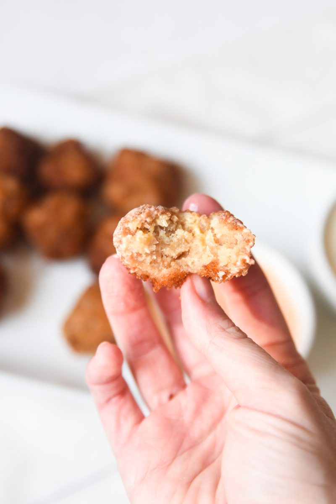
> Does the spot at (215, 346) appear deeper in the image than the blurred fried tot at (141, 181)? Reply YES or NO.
NO
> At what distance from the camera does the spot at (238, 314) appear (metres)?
about 0.277 metres
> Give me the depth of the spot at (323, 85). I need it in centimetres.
about 40.5 centimetres
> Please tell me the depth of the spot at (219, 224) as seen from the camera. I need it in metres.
about 0.238 metres
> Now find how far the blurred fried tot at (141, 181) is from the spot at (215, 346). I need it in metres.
about 0.148 metres
